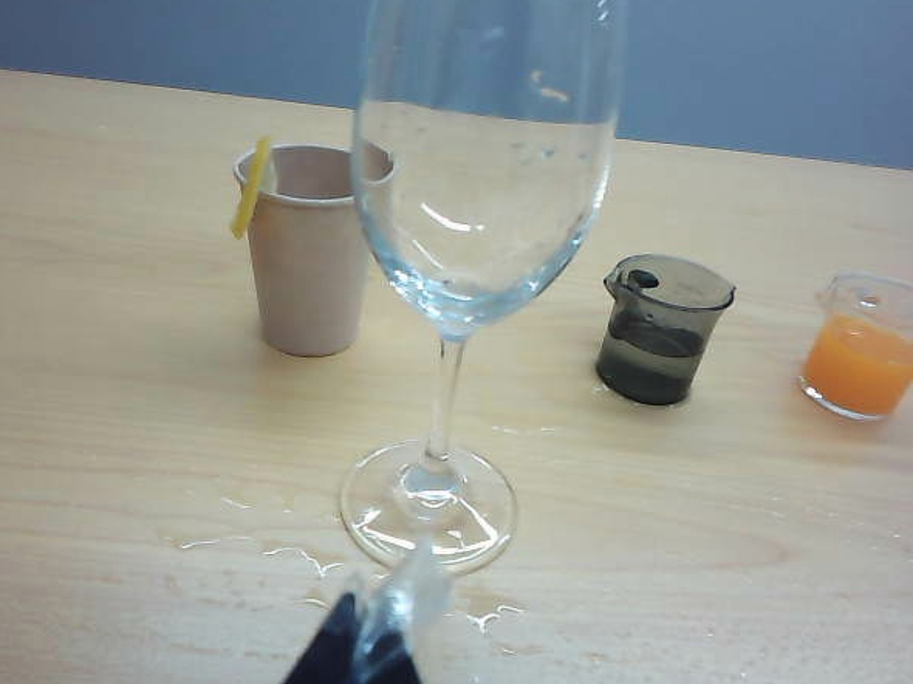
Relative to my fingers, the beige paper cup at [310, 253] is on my left.
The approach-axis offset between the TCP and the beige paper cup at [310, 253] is 0.244 m.
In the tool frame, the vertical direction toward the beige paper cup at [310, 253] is down.
